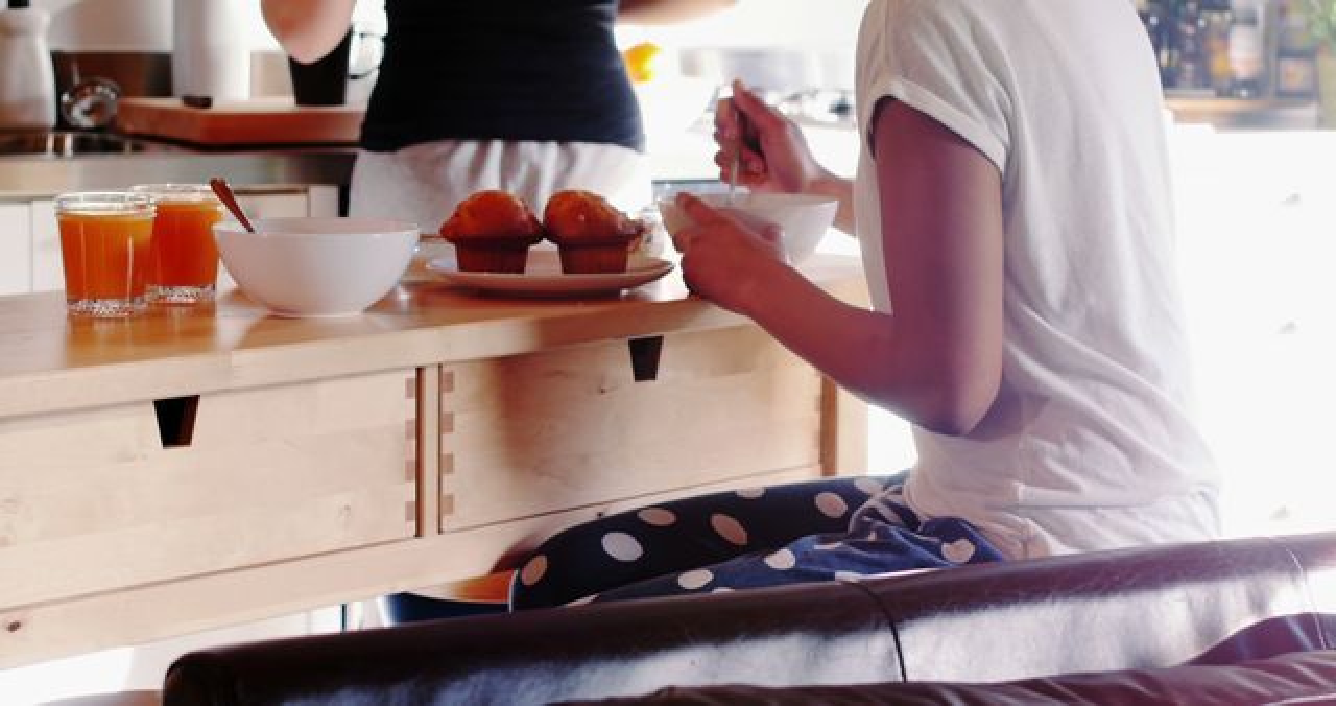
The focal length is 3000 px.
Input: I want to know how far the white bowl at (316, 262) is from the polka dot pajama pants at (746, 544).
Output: ~0.43 meters
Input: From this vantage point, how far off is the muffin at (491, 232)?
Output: ~2.49 meters
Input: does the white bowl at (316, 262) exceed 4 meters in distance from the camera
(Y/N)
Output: N
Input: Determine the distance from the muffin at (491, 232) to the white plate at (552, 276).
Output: ~0.07 meters
